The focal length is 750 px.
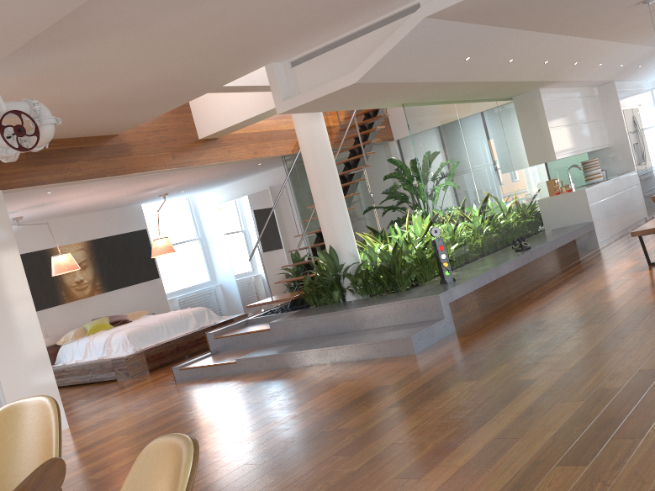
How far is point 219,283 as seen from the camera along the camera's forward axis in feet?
45.1

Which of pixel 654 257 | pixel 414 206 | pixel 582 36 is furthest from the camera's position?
pixel 414 206

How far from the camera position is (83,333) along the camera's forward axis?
410 inches

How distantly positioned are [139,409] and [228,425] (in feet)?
6.15

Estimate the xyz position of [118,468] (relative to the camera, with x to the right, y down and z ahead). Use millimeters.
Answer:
(-1380, 1477, 4879)

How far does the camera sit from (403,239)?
8581mm

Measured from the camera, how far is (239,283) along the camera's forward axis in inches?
522

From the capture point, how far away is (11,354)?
21.6ft

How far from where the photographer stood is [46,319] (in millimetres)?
10796

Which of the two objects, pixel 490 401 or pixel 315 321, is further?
pixel 315 321

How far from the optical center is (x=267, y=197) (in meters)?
12.5

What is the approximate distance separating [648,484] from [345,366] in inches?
149

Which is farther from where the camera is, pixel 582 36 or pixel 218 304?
pixel 218 304

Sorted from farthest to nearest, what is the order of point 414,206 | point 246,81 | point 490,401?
point 414,206, point 246,81, point 490,401

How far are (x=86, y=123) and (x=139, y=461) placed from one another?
5.42 m

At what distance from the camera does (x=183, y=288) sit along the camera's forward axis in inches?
518

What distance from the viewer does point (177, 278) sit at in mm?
13122

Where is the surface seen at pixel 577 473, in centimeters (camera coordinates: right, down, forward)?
(99, 91, 294)

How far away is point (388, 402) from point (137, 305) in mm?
8063

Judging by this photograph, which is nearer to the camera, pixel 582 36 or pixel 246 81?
pixel 246 81

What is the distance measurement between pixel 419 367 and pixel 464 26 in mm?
2849

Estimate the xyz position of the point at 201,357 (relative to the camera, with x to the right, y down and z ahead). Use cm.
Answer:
(-139, 124, 820)

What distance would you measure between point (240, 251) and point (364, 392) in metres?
8.13
